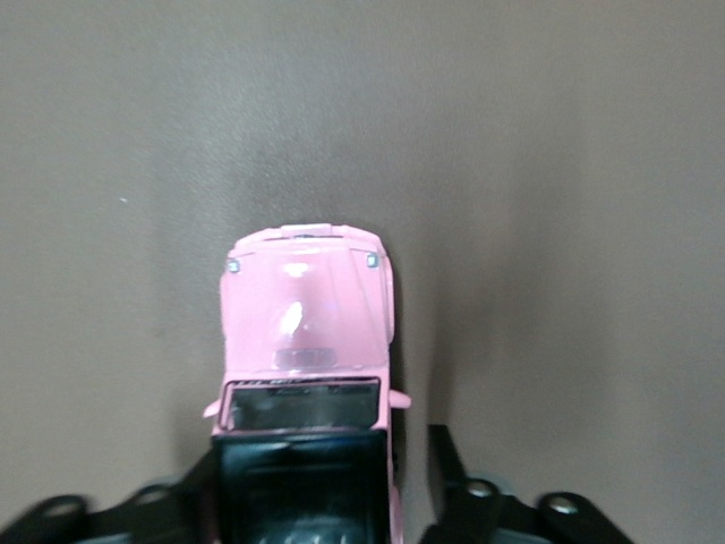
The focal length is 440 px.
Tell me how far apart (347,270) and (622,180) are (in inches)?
3.95

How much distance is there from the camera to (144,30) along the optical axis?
5.60 inches

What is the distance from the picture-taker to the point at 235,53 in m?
0.143

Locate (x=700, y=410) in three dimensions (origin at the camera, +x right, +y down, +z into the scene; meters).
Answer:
(0.120, 0.048, 0.156)

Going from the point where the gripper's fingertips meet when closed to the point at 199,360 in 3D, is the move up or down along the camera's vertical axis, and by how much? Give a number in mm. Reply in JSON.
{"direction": "up", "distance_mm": 33}

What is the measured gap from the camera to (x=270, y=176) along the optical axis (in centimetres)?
14.7

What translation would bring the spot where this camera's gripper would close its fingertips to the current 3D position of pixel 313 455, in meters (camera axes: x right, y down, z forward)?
(-0.003, -0.017, -0.053)

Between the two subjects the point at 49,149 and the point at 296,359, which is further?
the point at 49,149

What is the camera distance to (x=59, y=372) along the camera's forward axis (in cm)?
15.1

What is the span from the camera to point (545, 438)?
155mm

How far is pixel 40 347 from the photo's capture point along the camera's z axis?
150 millimetres

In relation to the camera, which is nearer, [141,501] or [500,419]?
[141,501]

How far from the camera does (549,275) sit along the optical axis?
0.151 metres

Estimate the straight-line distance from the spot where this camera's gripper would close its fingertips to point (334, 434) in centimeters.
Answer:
5.6

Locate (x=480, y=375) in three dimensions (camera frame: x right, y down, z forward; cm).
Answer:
(4.0, 3.4, 15.3)

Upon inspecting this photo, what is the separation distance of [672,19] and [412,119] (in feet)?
0.301

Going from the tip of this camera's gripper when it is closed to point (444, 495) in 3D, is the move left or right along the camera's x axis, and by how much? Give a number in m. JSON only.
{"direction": "right", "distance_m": 0.032}

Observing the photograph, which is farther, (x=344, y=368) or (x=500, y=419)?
(x=500, y=419)

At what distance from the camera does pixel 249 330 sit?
4.91 inches

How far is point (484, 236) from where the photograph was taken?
0.490 feet

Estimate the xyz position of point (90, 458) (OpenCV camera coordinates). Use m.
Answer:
(-0.097, 0.064, 0.153)

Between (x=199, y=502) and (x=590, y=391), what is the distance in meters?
0.131

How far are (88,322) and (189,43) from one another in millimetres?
100

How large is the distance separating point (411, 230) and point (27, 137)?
131 millimetres

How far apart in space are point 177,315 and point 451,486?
0.338 ft
